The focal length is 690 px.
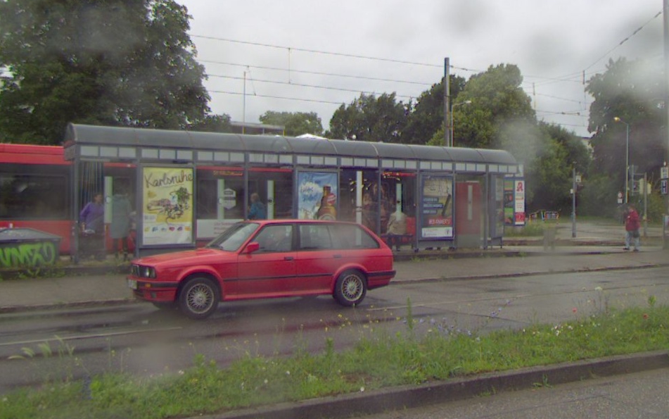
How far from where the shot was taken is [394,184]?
64.1ft

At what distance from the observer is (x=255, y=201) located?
1794 cm

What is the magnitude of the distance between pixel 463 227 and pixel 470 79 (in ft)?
185

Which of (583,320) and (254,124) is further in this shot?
(254,124)

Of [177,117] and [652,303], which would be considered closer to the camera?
[652,303]

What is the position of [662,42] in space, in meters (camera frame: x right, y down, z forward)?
(12.38, -6.03, 25.39)

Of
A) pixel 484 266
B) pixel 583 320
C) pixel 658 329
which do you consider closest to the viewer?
pixel 658 329

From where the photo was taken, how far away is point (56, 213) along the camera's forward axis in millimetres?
20362

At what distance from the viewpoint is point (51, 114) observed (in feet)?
146

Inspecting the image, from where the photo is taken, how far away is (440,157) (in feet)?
66.3

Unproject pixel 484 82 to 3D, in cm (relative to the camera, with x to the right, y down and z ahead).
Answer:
(1607, -1310, 7327)

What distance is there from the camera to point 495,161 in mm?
21306

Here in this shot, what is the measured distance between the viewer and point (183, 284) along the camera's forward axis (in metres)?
10.8

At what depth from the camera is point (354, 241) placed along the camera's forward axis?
11442 mm

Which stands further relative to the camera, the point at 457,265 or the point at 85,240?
the point at 457,265

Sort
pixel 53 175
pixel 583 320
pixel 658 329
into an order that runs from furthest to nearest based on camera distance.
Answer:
1. pixel 53 175
2. pixel 583 320
3. pixel 658 329

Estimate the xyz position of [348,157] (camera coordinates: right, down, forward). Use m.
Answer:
(0.39, -1.35, 18.75)

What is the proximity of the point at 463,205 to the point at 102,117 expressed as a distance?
30.6 m

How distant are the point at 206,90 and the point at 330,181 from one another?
117ft

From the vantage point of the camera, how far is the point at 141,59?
159 feet

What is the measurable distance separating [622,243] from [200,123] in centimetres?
3473

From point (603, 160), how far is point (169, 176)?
205 feet

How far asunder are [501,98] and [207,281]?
65439 mm
